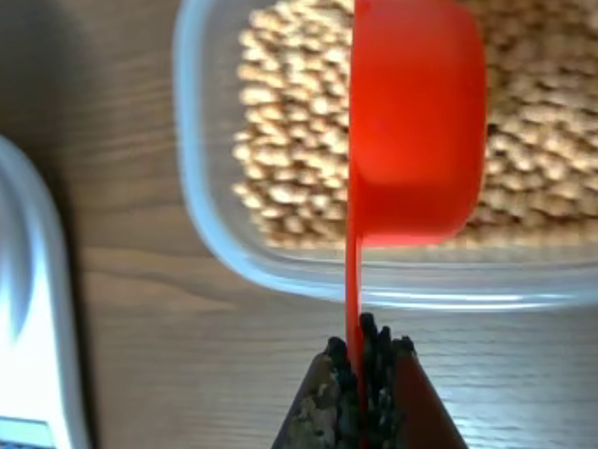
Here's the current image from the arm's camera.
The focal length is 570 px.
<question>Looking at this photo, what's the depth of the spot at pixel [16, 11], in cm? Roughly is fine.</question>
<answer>33</answer>
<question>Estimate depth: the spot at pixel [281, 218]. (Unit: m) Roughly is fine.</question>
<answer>0.19</answer>
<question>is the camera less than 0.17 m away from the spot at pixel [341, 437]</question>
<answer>yes</answer>
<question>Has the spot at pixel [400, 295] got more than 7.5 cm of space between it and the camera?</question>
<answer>yes</answer>
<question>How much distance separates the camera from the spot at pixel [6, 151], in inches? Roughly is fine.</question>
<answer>12</answer>
